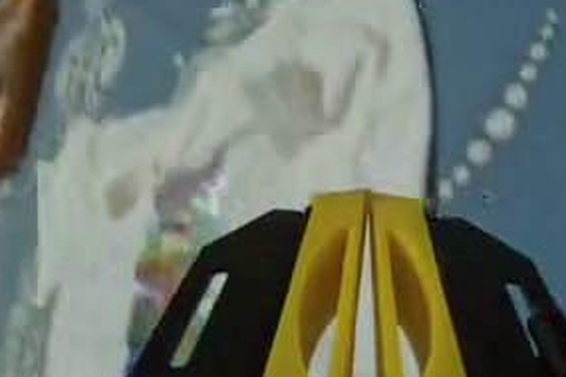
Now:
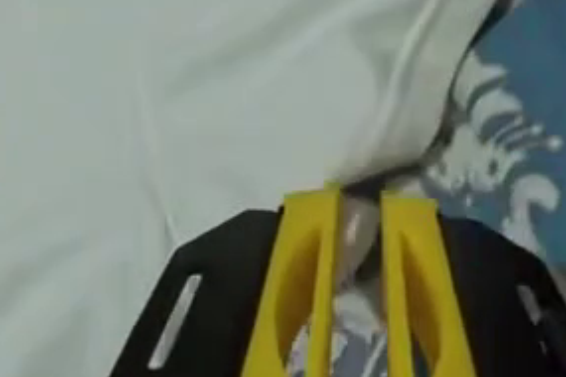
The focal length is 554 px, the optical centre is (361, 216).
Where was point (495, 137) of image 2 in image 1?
out of view
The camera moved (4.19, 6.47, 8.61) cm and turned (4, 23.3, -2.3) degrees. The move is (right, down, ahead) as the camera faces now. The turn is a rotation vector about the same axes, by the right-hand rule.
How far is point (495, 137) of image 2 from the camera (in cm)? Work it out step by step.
In image 1: out of view, so can't triangulate
Depth by eye ≈ 27.3 cm
